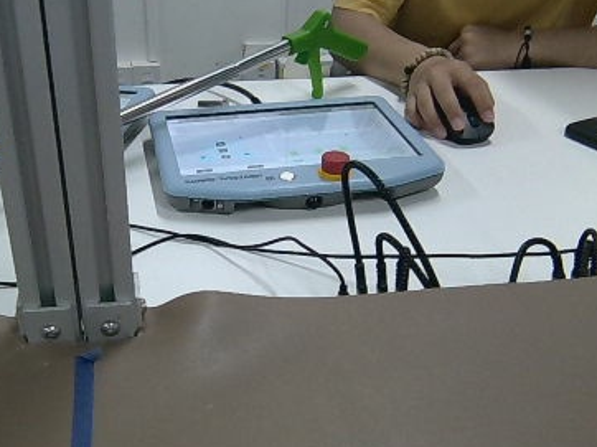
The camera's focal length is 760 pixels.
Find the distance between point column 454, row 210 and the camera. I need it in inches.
31.6 inches.
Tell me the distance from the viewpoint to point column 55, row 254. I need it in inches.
15.3 inches.
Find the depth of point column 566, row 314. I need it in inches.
18.6 inches.
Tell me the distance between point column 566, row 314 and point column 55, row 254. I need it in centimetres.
30.2 centimetres.
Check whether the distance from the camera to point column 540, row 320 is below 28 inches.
Yes.
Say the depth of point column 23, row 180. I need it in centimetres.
36.6 centimetres.
